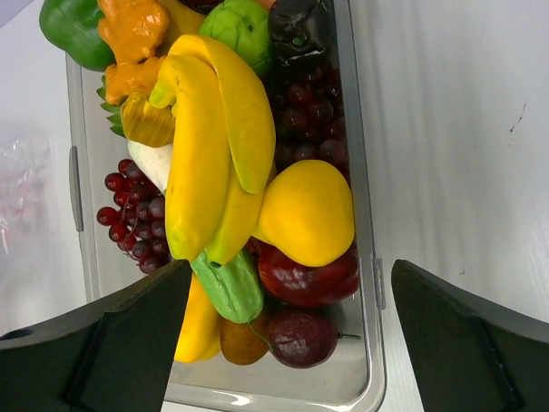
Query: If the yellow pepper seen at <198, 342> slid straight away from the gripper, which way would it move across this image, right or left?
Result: left
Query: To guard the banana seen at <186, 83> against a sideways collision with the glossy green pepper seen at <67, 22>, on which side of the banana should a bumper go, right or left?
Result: left
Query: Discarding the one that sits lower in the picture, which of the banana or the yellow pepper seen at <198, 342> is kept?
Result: the banana
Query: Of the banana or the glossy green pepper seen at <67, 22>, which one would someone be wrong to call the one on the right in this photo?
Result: the glossy green pepper
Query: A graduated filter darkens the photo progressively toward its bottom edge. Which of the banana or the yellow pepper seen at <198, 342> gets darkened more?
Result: the yellow pepper
